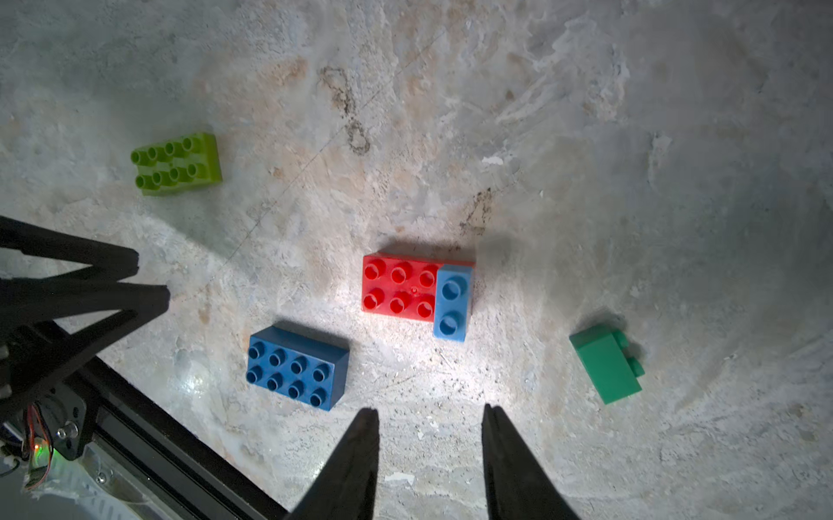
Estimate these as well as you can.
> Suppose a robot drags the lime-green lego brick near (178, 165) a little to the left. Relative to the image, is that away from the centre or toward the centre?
away from the centre
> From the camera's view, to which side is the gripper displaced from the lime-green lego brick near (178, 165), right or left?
right
